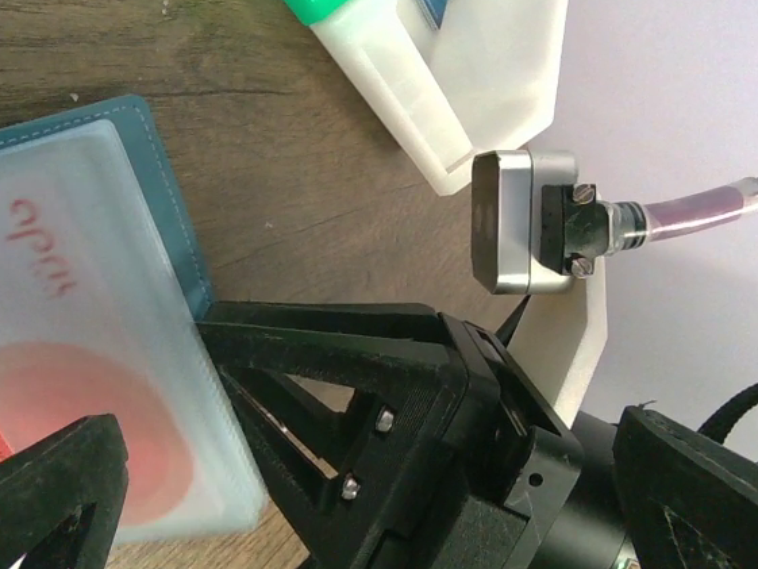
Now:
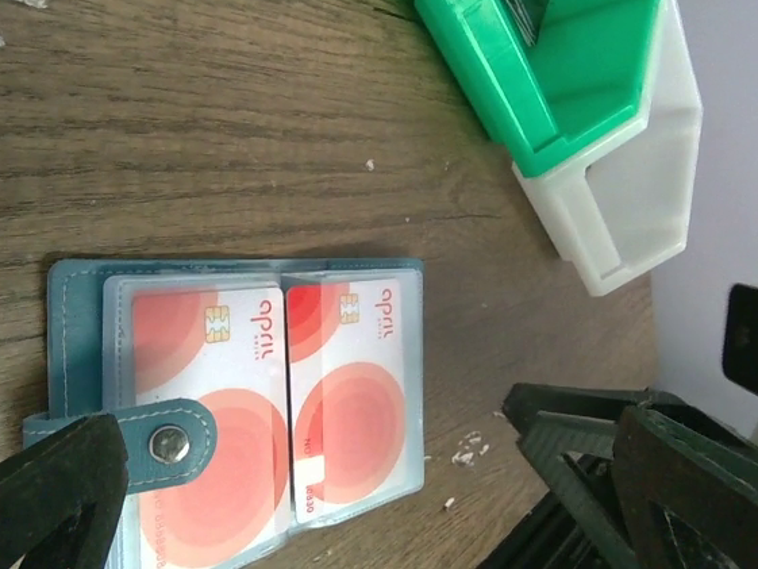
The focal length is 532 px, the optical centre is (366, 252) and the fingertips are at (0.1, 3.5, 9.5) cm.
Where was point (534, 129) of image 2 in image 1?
out of view
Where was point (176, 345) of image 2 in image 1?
out of view
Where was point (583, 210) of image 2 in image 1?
[404, 72]
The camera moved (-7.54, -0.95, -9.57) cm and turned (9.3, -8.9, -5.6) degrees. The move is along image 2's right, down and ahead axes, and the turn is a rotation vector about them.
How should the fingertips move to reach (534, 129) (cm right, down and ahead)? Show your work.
Same point in image 1: out of view, so can't triangulate
Estimated depth ≈ 28.4 cm
Right of the camera = (x − centre x) × depth ÷ focal length = (534 − 366) × 28.4 ÷ 532 = 9.0 cm
Down from the camera = (y − centre y) × depth ÷ focal length = (129 − 252) × 28.4 ÷ 532 = -6.6 cm
From the fingertips = (right, down, depth) − fingertips = (9.0, -6.6, 28.4) − (0.1, 3.5, 9.5) = (8.9, -10.1, 18.9) cm
Between the fingers? no
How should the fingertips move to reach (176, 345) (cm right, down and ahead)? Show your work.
Same point in image 1: out of view, so can't triangulate
Estimated depth ≈ 15.7 cm
Right of the camera = (x − centre x) × depth ÷ focal length = (176 − 366) × 15.7 ÷ 532 = -5.6 cm
Down from the camera = (y − centre y) × depth ÷ focal length = (345 − 252) × 15.7 ÷ 532 = 2.7 cm
From the fingertips = (right, down, depth) − fingertips = (-5.6, 2.7, 15.7) − (0.1, 3.5, 9.5) = (-5.7, -0.8, 6.2) cm
Between the fingers? no
